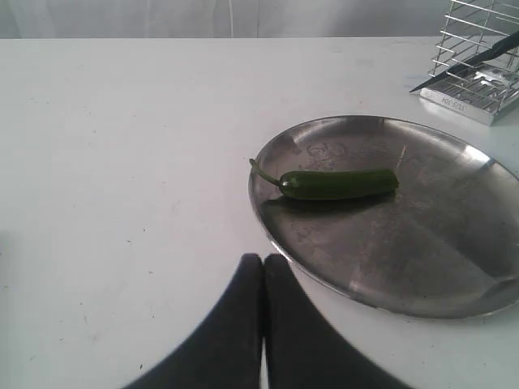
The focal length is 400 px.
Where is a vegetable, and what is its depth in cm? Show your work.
Location: (340, 183)
Opposite edges: (266, 180), (397, 187)
Apparent size = √((397 − 266)² + (187 − 180)²) = 131 px
Actual size ≈ 12.4 cm
Depth = focal length × actual size / apparent size = 400 × 12.4 / 131 = 37.9 cm
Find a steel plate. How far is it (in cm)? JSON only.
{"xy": [422, 268], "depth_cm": 31.1}
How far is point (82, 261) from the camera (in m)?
0.304
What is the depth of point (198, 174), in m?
0.389
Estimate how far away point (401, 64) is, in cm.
64.3
